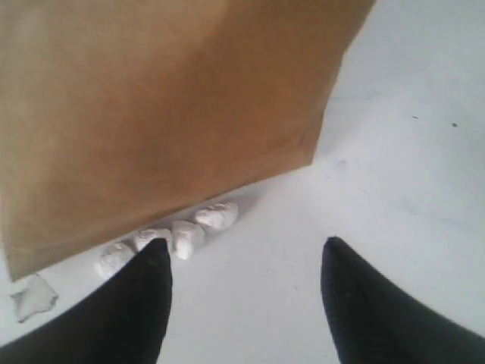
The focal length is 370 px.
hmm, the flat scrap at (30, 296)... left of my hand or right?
left
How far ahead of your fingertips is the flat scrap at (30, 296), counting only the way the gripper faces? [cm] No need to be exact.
7cm
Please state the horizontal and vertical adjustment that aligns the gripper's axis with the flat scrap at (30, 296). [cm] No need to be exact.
12cm to the left, 7cm down
